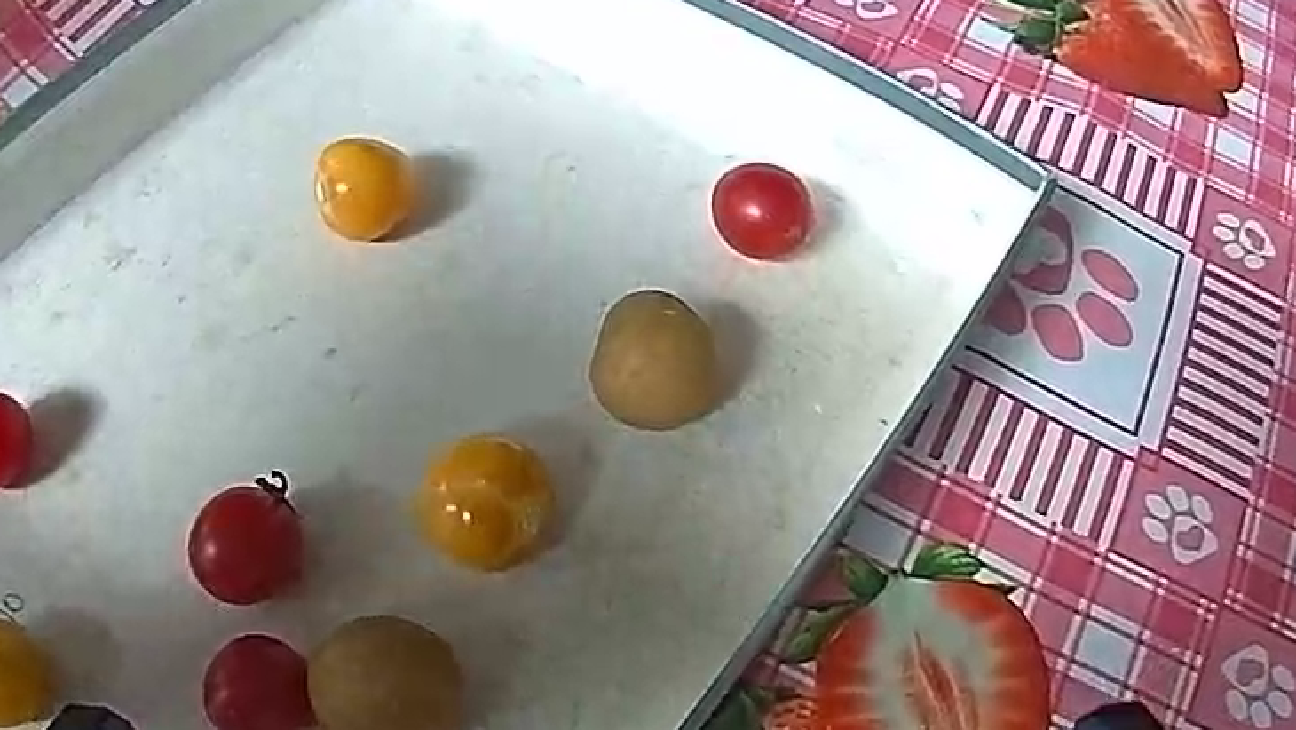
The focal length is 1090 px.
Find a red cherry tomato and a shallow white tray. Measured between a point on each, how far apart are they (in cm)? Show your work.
Red cherry tomato: pixel (247, 535), depth ≈ 19.0 cm
Shallow white tray: pixel (128, 261), depth ≈ 24.6 cm
Difference across the image ≈ 7.7 cm
Depth difference = 24.6 - 19.0 = 5.6 cm
Distance = sqrt(difference across the image^2 + depth difference^2) = sqrt(7.7^2 + 5.6^2) = 9.5 cm
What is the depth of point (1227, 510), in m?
0.22
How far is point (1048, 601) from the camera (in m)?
0.21
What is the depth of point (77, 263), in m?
0.25
